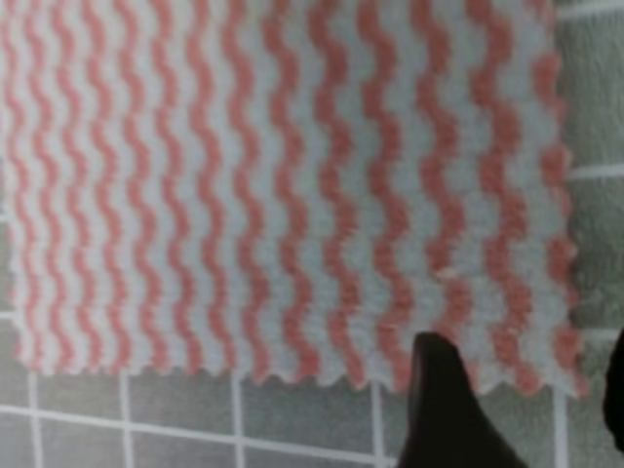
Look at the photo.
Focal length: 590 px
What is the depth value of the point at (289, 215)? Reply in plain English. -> 17.9cm or so.
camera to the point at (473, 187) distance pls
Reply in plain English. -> That's 15.4cm.
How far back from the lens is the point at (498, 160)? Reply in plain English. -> Estimated at 15.1cm.
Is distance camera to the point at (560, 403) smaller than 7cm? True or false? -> false
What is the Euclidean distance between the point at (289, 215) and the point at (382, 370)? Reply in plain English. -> Roughly 5.3cm.
